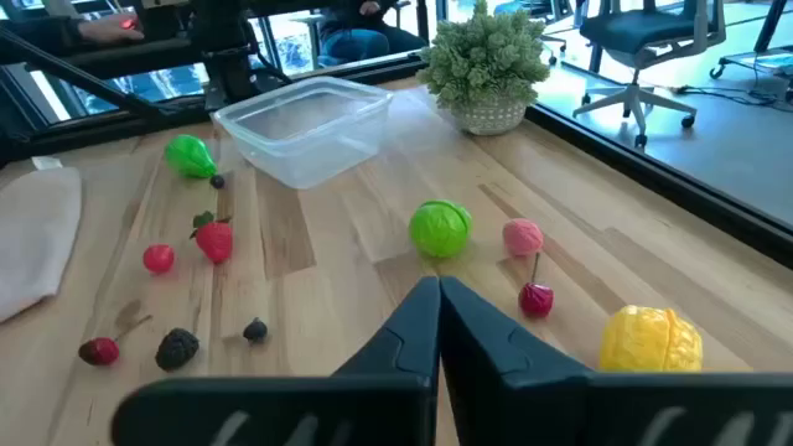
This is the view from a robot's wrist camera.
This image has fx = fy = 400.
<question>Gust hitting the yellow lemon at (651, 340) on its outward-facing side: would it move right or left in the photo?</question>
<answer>left</answer>
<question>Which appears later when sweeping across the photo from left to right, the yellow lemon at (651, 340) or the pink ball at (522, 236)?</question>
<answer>the yellow lemon</answer>
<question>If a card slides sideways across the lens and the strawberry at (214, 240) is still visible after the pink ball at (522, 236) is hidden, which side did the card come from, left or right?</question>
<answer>right</answer>
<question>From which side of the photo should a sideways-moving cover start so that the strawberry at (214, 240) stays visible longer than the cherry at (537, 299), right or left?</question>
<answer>right</answer>
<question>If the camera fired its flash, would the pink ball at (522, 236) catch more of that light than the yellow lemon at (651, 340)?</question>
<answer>no</answer>
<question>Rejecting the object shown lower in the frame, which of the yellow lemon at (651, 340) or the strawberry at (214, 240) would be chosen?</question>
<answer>the strawberry</answer>
